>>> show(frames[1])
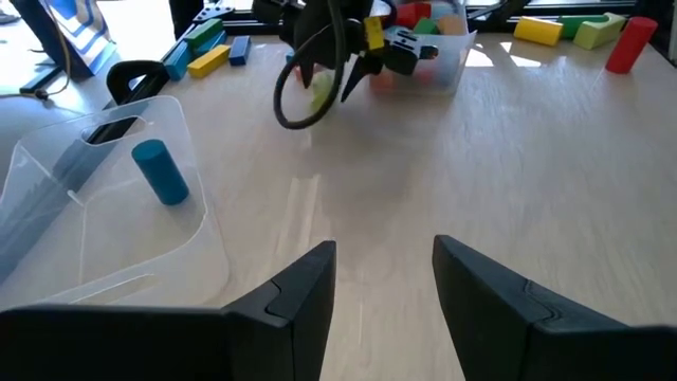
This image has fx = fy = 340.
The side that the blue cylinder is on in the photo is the left.
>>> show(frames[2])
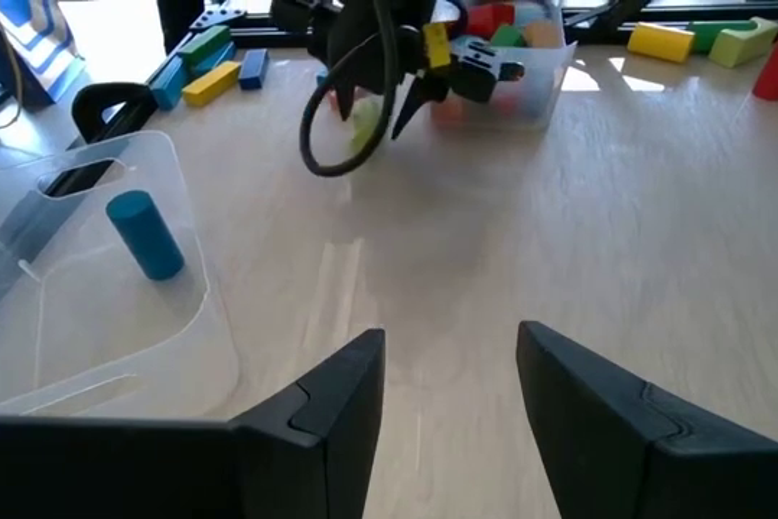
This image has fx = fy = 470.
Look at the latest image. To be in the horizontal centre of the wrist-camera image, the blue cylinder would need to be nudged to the right.
